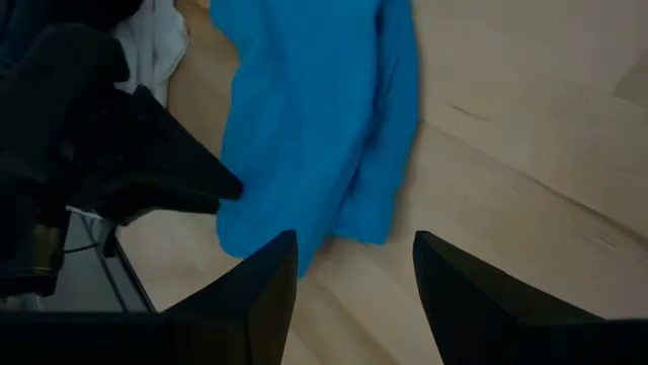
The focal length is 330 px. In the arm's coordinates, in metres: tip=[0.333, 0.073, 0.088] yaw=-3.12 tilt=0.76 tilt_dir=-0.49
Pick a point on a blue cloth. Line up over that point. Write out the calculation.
Blue cloth: pixel (318, 140)
Where the gripper would land: (455, 216)
Error right in the picture: about -0.084 m
Error up in the picture: about 0.047 m
Picture right, in the arm's axes = (cos(yaw), sin(yaw)) = (cos(-3.12), sin(-3.12)) = (-1.000, -0.022)
Picture up, in the arm's axes = (-sin(yaw), cos(yaw)) = (0.022, -1.000)
Move = error right * picture right + error up * picture up = -0.084 * (-1.000, -0.022) + 0.047 * (0.022, -1.000) = (0.085, -0.045) m
Goal = tip + move = (0.333, 0.073) + (0.085, -0.045) = (0.418, 0.028) m
Length of the move = sqrt(0.085^2 + (-0.045)^2) = 0.096 m
Already lined up (within 0.02 m)? 0.096 >= 0.02, so no
